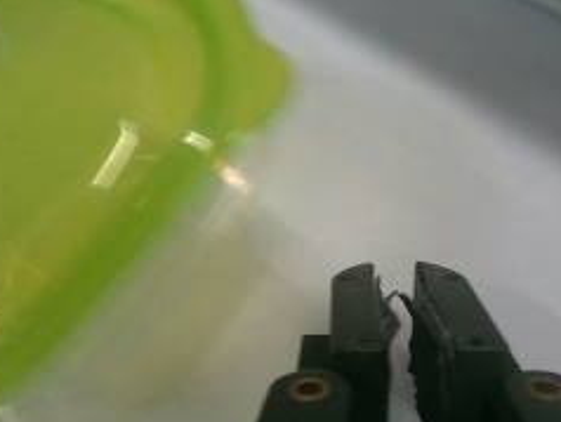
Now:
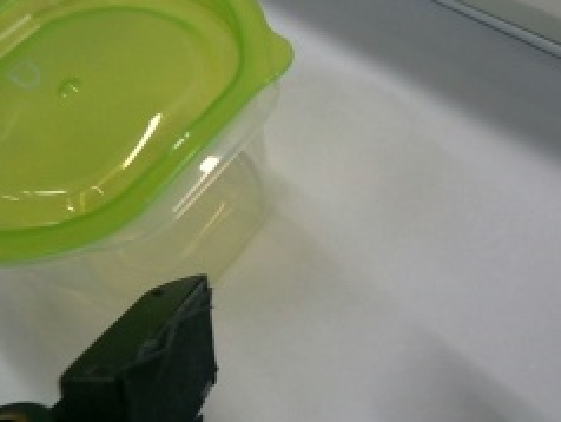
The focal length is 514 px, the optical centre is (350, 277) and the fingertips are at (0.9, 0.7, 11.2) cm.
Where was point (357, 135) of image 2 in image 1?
[374, 161]
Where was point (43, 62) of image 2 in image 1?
out of view
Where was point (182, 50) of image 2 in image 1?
[125, 56]
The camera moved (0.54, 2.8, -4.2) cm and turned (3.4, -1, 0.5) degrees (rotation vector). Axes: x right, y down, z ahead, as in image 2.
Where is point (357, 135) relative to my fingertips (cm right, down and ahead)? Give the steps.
In image 1: (374, 161)
Lens distortion: small
With the camera's turn undone = (374, 161) rotated by (-3.4, 1, -0.5) degrees = (382, 192)
Shift in y = 192 - 135 = 57 px
Pixels from centre = 192 - 277 = -85 px
Depth = (focal length * move down - pixels from centre * move ahead) / shift = (514 * 2.8 - (-85) * (-4.2)) / 57 = (1439.2 - 357) / 57 = 1082.2 / 57 = 19.0 cm
Right of the camera = (x - centre x) * depth / focal length = (357 - 350) * 19.0 / 514 = 0.3 cm
Down from the camera = (y - centre y) * depth / focal length = (135 - 277) * 19.0 / 514 = -5.2 cm
Offset = (right, down, depth) - fingertips = (0.3, -5.2, 19.0) - (0.9, 0.7, 11.2) = (-0.6, -5.9, 7.8) cm
Would closing now pinch that exact spot? no
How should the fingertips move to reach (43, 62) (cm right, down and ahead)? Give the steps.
In image 1: out of view, so can't triangulate
Depth ~ 14.3 cm
Right of the camera = (x - centre x) * depth / focal length = (43 - 350) * 14.3 / 514 = -8.5 cm
Down from the camera = (y - centre y) * depth / focal length = (62 - 277) * 14.3 / 514 = -6.0 cm
Offset = (right, down, depth) - fingertips = (-8.5, -6.0, 14.3) - (0.9, 0.7, 11.2) = (-9.4, -6.7, 3.1) cm
Would closing now pinch that exact spot? no
